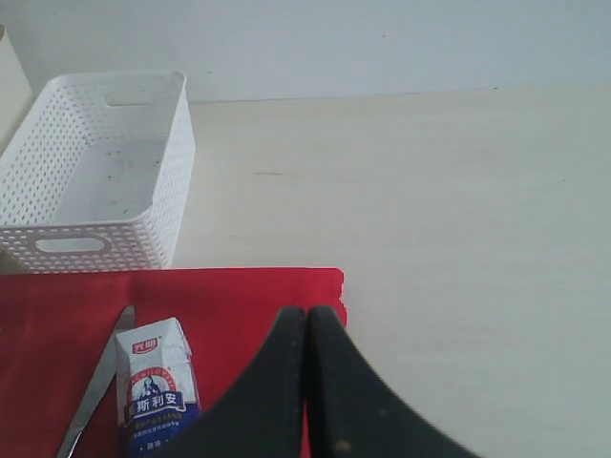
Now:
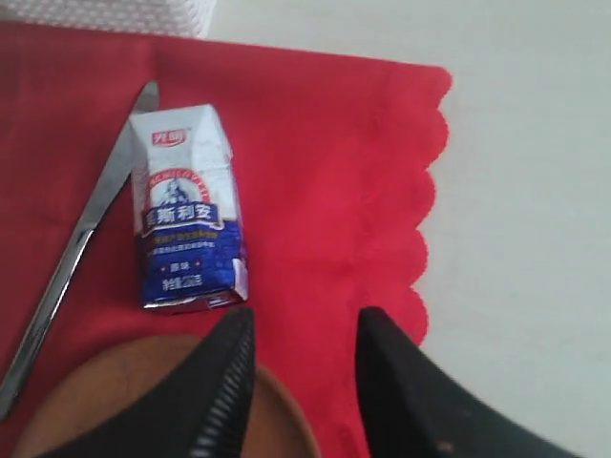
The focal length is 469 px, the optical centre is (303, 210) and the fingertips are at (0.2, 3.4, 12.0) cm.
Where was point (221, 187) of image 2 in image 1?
[184, 378]
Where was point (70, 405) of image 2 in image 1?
out of view
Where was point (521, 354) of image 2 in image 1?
out of view
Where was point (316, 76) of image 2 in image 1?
[251, 284]
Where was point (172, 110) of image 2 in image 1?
[147, 325]
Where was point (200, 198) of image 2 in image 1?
[168, 389]
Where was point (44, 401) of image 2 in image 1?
out of view
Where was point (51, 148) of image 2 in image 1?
[48, 369]
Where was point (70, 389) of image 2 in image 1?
out of view
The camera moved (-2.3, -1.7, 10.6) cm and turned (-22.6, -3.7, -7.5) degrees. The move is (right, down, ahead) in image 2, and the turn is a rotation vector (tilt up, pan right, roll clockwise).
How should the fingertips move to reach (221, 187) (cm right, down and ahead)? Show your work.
Match in image 1: (184, 378)
Lens distortion: small, but the shift is too small to rely on once the turn is undone
Estimated depth ~ 23.8 cm
Right of the camera = (x - centre x) * depth / focal length = (221 - 303) * 23.8 / 469 = -4.2 cm
Down from the camera = (y - centre y) * depth / focal length = (187 - 210) * 23.8 / 469 = -1.2 cm
From the fingertips = (right, down, depth) - fingertips = (-4.2, -1.2, 23.8) - (0.2, 3.4, 12.0) = (-4.4, -4.6, 11.8) cm
Is that point where the fingertips would close? no
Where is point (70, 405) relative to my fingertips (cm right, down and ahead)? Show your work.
Match in image 1: out of view, so can't triangulate
Estimated depth ~ 22.7 cm
Right of the camera = (x - centre x) * depth / focal length = (70 - 303) * 22.7 / 469 = -11.3 cm
Down from the camera = (y - centre y) * depth / focal length = (405 - 210) * 22.7 / 469 = 9.4 cm
From the fingertips = (right, down, depth) - fingertips = (-11.3, 9.4, 22.7) - (0.2, 3.4, 12.0) = (-11.5, 6.0, 10.7) cm
Is that point where the fingertips would close? no
